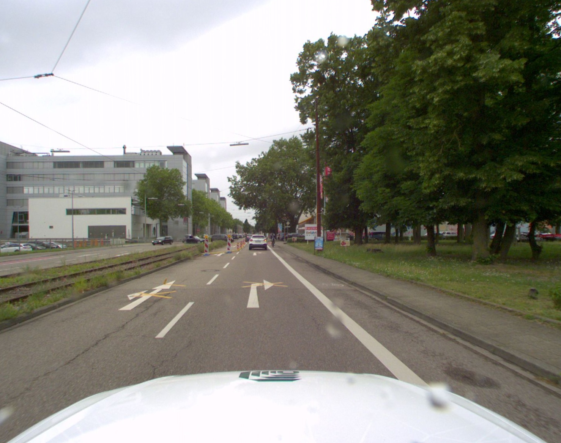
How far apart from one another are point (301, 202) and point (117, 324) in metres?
69.1

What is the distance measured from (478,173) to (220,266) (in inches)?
488

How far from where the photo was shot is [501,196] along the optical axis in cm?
1680

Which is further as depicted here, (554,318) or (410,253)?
(410,253)

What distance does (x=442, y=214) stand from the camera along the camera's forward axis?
17909 millimetres

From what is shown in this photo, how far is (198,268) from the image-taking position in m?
17.9

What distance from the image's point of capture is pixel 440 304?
770 cm

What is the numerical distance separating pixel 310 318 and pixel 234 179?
7088 cm

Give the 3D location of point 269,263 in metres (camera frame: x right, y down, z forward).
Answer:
(-0.68, 2.36, 20.97)

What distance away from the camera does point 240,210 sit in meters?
75.8

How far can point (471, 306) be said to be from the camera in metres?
7.23

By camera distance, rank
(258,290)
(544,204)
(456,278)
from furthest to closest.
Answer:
(544,204) → (456,278) → (258,290)

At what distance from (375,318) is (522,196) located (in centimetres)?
1345

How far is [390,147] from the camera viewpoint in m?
23.1

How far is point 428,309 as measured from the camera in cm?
724

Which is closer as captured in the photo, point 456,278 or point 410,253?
point 456,278

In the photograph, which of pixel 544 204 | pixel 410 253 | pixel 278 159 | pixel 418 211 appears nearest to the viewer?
pixel 544 204

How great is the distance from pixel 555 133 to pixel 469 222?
5.78 meters

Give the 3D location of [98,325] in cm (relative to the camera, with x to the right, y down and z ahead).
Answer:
(-324, 182, 633)

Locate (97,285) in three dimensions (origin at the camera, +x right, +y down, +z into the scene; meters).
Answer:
(-5.25, 1.81, 10.25)

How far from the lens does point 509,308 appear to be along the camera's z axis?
667cm

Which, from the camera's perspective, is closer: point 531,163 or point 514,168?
point 514,168

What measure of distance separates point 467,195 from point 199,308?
14.0 metres
